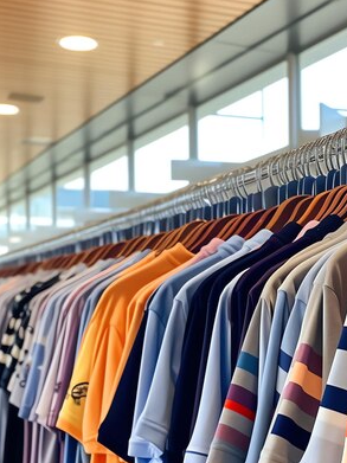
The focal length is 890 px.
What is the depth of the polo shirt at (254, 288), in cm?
146.9
